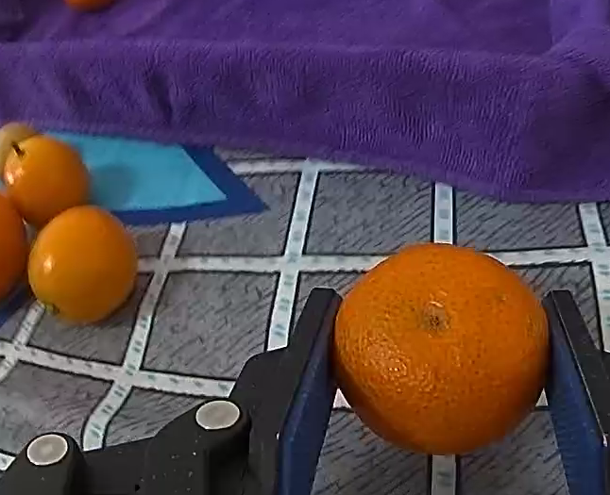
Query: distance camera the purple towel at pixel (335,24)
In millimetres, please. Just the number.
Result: 233
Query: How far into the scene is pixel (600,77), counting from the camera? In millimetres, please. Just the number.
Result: 137
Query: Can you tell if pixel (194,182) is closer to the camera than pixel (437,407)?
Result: No
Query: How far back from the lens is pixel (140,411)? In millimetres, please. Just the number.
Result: 147
